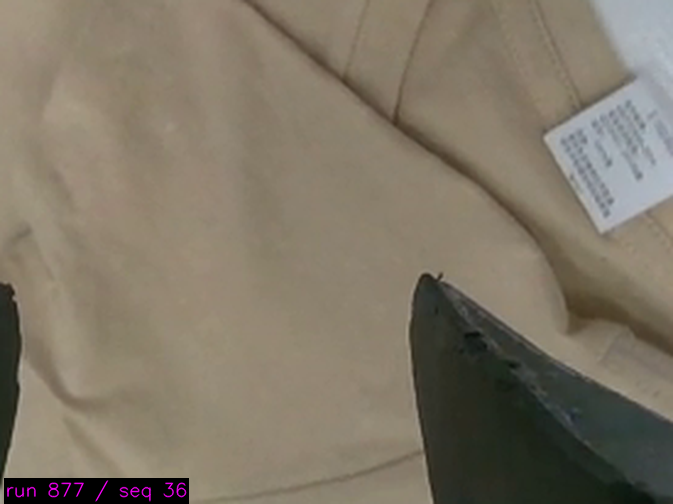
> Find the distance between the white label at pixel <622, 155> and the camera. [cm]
26.9 cm.
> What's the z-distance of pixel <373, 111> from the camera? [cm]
28.4 cm.
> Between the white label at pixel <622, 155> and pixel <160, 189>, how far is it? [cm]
14.5 cm.
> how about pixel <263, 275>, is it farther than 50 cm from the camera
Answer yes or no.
No.
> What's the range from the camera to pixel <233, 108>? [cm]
29.6 cm.
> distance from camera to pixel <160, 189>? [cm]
31.6 cm.
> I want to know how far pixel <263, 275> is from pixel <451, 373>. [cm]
19.5 cm.
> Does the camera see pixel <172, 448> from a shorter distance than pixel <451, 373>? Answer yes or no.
No.
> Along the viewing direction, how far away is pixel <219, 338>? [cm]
32.9 cm.
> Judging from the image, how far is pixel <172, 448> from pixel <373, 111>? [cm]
15.1 cm.
